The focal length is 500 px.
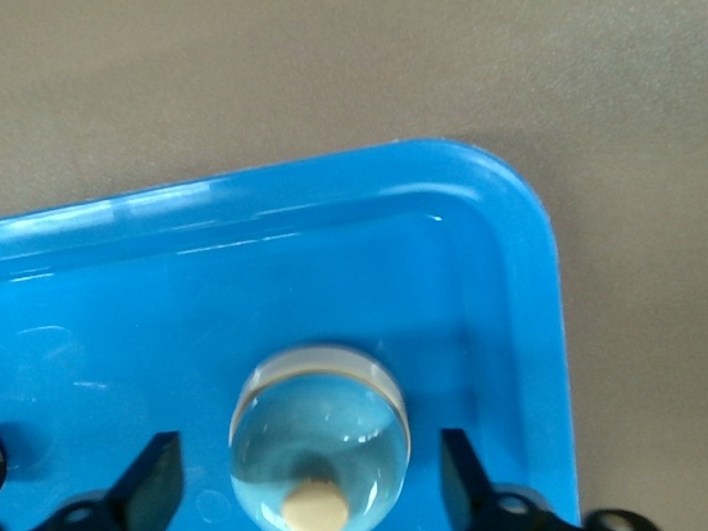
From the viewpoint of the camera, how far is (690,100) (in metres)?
0.15

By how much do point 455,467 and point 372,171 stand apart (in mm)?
82

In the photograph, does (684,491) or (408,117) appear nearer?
(408,117)

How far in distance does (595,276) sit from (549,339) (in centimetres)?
3.9

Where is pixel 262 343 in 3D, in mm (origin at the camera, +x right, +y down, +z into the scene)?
(-35, 29, 188)

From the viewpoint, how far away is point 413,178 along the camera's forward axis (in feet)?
0.46

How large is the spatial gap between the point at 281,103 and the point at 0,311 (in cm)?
14.5

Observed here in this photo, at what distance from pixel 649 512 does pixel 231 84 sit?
220 millimetres

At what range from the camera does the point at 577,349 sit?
0.18 meters

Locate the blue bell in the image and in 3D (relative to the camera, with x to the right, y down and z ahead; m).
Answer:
[321,449], at (-0.010, 0.057, 0.152)

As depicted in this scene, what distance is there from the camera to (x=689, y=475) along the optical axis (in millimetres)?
184

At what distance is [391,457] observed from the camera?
6.22 inches

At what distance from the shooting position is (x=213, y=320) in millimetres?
188

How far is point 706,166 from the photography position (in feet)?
0.52

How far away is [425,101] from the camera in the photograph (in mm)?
162

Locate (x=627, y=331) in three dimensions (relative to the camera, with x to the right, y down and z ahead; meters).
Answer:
(0.095, 0.023, 0.173)

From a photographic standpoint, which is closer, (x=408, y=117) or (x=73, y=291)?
(x=408, y=117)

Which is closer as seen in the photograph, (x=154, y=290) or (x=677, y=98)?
(x=677, y=98)
